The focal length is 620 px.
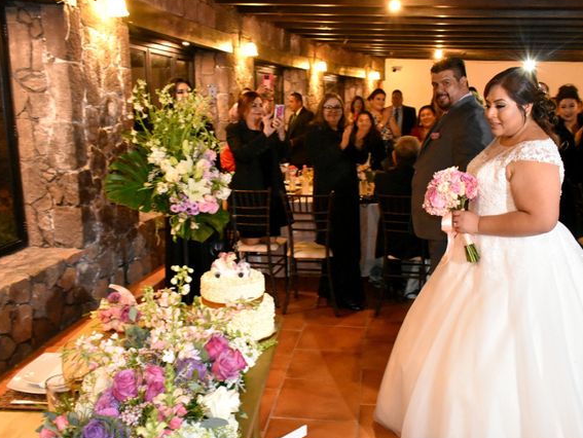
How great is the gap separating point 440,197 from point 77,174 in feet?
8.87

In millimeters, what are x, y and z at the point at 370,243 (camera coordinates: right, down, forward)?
(687, 210, 5361)

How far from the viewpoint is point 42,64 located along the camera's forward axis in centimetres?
410

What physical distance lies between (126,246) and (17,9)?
1974 mm

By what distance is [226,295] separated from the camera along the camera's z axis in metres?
2.28

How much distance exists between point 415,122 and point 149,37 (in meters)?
4.92

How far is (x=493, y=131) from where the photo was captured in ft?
8.37

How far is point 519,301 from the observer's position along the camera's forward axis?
2457 millimetres

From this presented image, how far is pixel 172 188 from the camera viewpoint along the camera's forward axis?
2606 millimetres

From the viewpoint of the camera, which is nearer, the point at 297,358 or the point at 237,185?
the point at 297,358

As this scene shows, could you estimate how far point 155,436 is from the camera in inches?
47.9

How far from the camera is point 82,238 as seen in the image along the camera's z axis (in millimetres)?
4371

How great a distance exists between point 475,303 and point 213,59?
5428 millimetres

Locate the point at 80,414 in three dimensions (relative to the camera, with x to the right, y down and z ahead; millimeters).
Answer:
(-446, 415, 1321)

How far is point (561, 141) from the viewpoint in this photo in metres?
4.91

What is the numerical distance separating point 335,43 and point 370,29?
2.68 metres

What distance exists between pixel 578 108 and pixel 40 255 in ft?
15.9

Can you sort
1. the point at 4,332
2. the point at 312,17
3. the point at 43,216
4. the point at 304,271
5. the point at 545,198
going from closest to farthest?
the point at 545,198 → the point at 4,332 → the point at 43,216 → the point at 304,271 → the point at 312,17

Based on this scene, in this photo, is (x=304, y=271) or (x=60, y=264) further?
(x=304, y=271)

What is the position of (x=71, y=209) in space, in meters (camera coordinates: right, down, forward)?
(-1.52, -0.07, 4.30)

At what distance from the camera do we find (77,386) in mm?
1623

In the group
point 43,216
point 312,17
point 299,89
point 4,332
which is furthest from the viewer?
point 299,89
